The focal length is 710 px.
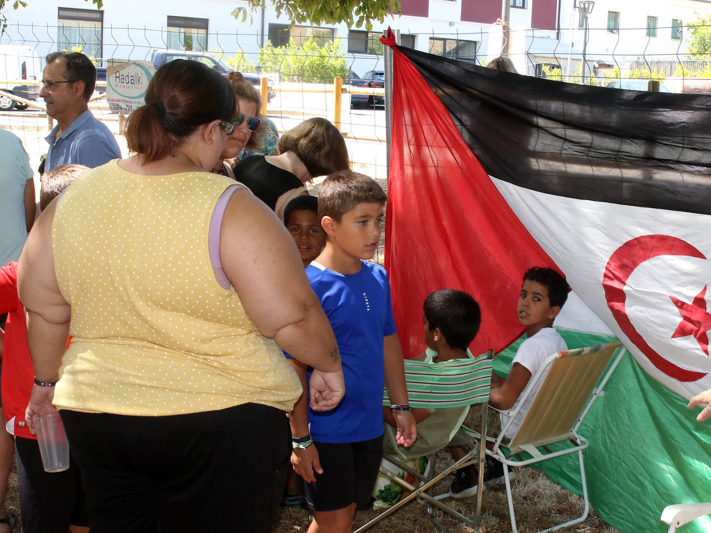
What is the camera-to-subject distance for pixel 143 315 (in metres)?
1.66

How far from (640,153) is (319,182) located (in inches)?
308

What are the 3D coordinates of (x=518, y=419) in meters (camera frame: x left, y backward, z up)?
(-0.75, -3.31, -0.71)

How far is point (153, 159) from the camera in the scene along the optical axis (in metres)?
1.73

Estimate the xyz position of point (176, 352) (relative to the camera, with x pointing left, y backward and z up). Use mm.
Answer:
(425, -1697, -204)

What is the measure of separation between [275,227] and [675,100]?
1.89 metres

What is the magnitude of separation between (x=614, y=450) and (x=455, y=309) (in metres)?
1.11

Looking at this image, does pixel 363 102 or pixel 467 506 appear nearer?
pixel 467 506

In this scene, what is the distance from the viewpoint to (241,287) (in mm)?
1662

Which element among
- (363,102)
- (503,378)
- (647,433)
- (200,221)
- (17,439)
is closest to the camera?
(200,221)

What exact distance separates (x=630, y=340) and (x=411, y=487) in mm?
1130

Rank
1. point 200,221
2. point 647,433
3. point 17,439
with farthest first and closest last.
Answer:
point 647,433
point 17,439
point 200,221

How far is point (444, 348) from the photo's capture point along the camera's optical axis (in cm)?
325

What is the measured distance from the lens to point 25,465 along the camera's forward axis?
8.36ft

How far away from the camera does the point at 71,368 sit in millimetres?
1756

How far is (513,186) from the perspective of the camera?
3.21 metres

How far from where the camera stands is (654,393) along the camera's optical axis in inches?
126

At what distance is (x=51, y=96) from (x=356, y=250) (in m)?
2.08

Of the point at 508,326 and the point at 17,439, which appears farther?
the point at 508,326

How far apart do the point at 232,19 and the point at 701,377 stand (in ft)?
98.4

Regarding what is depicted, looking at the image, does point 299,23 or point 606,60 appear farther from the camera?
point 606,60

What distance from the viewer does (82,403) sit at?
1710mm

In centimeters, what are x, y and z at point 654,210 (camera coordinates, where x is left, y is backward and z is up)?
(-120, -286, 22)
